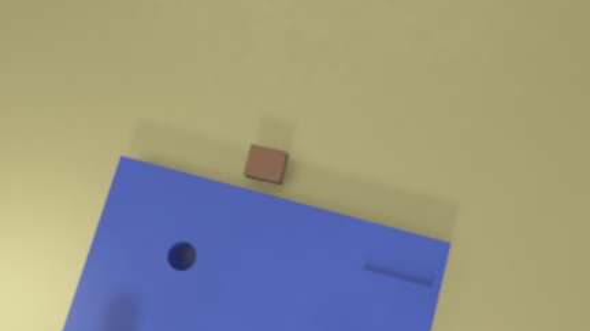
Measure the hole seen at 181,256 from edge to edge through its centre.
about 2 cm

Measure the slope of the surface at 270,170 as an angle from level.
about 0 deg

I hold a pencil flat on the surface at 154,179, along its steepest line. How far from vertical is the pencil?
about 90 deg

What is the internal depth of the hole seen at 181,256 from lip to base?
about 2 cm

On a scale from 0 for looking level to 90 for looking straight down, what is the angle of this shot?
about 80 deg

